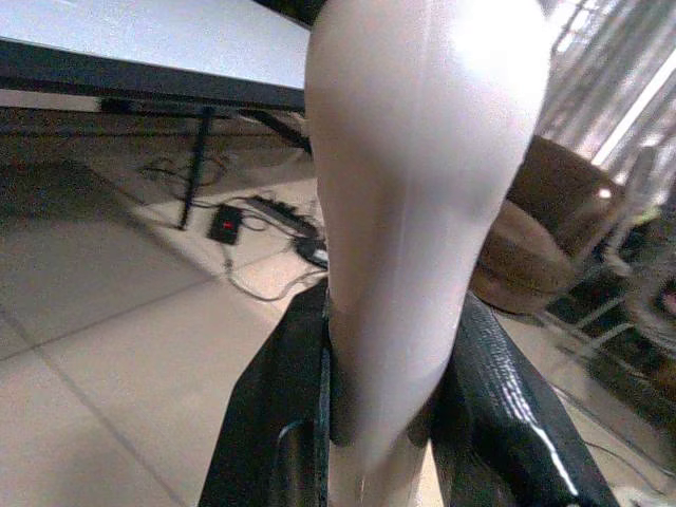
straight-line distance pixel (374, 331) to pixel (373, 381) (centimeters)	1
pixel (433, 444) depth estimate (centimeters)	7
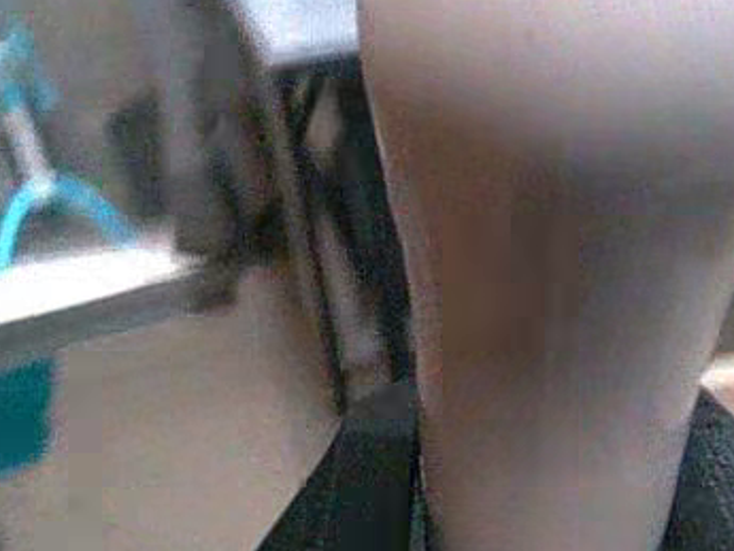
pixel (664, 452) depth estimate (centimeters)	6
